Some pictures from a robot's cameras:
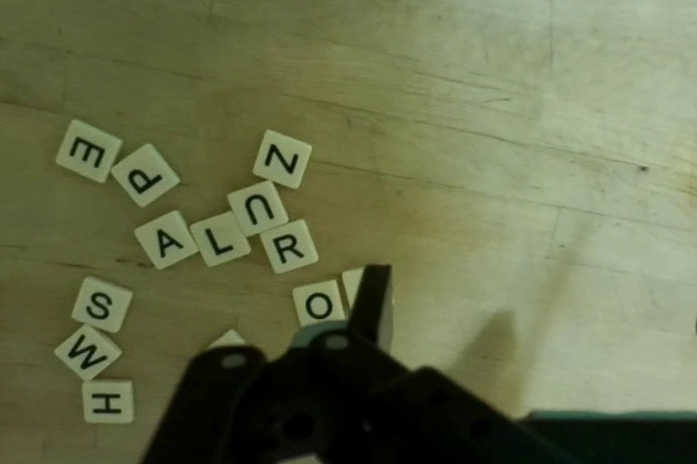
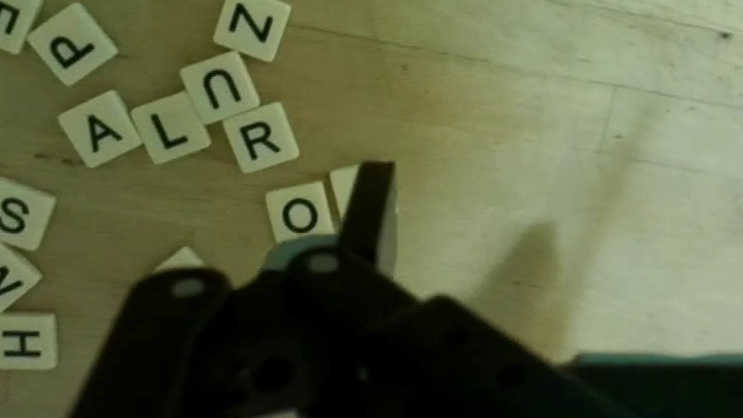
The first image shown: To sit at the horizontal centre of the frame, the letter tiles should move right.
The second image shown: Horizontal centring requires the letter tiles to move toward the right.
